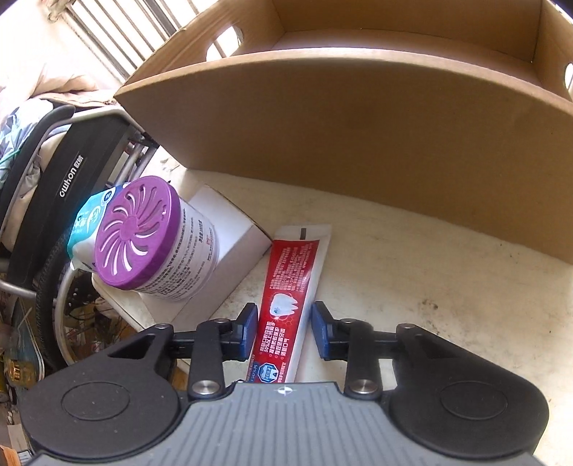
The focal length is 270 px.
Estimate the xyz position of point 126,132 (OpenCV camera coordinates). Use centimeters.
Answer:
(-33.0, -21.2, 46.4)

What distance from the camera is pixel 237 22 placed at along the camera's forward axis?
0.24 meters

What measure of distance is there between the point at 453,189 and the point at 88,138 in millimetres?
556

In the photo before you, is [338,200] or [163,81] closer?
[163,81]

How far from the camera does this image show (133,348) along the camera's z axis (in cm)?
7.3

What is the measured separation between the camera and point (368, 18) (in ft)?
0.84

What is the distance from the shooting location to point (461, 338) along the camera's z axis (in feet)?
0.41

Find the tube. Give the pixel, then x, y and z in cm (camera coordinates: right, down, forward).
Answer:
(287, 287), at (0.1, 3.2, 15.9)

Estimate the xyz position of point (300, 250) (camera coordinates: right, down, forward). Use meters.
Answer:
(0.009, 0.011, 0.172)

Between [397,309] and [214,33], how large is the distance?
30.1 cm

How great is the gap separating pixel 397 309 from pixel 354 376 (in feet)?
0.33

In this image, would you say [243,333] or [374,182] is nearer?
[243,333]

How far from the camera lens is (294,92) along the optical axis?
0.11m

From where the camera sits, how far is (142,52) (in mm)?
857

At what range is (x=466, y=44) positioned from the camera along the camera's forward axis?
215mm

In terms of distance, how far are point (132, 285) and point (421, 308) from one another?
0.16 m

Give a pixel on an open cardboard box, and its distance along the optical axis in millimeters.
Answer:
[360,142], 128 millimeters

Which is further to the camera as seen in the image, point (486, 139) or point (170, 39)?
point (170, 39)

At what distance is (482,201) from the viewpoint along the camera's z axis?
0.12m
